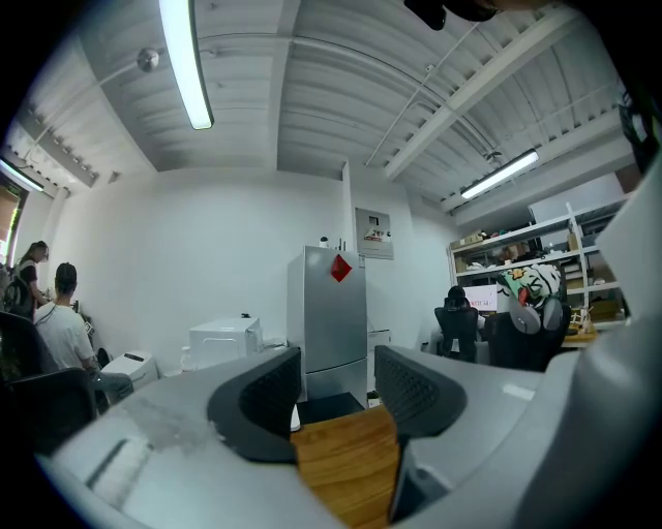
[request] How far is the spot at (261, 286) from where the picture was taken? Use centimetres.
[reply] Looks like 141.4 centimetres.
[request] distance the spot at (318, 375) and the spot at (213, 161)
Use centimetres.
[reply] Somewhere around 250.9 centimetres.
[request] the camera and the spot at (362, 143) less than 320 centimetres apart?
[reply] yes
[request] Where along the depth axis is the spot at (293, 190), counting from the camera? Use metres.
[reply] Roughly 1.685 metres.
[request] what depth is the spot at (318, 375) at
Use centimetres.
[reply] Somewhere near 89.5 centimetres.
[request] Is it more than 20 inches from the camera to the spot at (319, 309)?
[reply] yes
